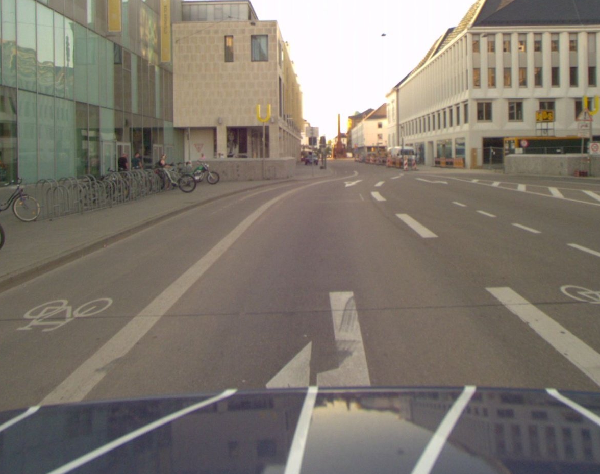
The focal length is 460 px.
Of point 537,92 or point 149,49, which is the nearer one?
point 149,49

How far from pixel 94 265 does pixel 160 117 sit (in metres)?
38.5

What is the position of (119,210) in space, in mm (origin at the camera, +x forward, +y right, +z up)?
(13754, -5244, 812)

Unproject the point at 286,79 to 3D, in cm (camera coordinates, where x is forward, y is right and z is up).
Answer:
(4686, -135, 1651)

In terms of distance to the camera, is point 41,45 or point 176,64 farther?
point 176,64

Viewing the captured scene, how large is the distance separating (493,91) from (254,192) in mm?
31697

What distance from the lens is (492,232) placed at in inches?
341

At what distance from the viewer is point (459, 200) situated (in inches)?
548

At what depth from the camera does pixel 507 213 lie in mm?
10892

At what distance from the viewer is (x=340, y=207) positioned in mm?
13256

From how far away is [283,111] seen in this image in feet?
155

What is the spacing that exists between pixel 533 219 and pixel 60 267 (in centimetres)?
908

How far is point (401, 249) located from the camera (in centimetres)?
768

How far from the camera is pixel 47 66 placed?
22751 mm

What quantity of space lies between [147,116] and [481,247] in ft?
135

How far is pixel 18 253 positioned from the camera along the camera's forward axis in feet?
27.0

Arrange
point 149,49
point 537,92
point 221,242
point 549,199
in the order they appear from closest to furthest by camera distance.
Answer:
point 221,242, point 549,199, point 149,49, point 537,92

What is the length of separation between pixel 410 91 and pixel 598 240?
67.2 metres

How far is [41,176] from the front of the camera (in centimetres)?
2328

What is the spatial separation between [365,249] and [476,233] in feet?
7.90

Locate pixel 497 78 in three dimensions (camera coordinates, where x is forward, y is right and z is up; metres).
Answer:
(41.05, 18.48, 14.72)

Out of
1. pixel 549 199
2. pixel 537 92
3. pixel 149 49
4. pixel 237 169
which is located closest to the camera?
pixel 549 199

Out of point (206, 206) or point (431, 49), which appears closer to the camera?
point (206, 206)
